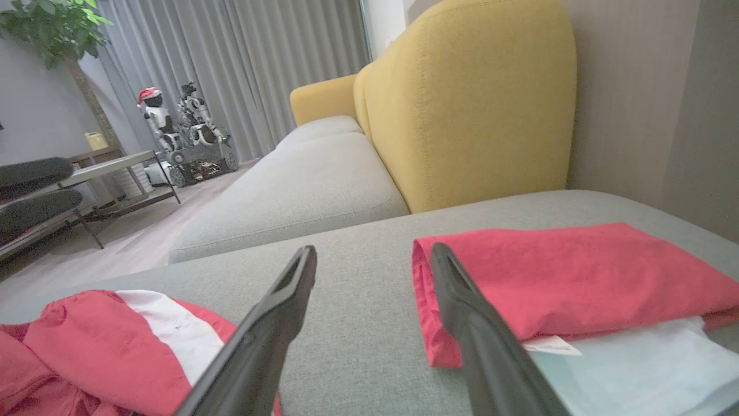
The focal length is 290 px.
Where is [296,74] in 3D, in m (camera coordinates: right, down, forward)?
(-0.868, -1.862, 3.337)

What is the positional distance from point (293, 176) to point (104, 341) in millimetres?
643

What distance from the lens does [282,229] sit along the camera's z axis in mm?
608

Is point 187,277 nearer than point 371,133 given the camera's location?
Yes

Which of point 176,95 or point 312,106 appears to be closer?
point 312,106

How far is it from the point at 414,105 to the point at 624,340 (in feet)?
1.45

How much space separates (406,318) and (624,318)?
149 millimetres

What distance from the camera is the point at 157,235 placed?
1750 mm

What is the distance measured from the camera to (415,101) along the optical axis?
0.50 metres

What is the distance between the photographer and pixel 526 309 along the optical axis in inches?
7.40

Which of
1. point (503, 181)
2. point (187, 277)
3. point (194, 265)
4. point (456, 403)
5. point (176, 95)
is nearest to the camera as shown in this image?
point (456, 403)

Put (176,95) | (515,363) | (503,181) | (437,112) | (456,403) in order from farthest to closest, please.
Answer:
(176,95)
(503,181)
(437,112)
(456,403)
(515,363)

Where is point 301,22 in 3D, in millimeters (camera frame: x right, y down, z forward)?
(-762, -2339, 3121)

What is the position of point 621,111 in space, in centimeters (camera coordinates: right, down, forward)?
(39.8, -19.1, 43.4)

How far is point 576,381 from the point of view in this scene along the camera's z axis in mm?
175

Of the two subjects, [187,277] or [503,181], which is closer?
[187,277]

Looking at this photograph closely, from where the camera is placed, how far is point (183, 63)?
10.236ft

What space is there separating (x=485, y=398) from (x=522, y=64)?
0.55m

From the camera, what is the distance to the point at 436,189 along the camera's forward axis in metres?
0.56

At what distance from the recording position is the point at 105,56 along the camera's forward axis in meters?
2.87

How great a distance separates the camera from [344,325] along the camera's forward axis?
9.69 inches

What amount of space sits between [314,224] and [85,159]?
117.82 inches

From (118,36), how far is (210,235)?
3.88 m
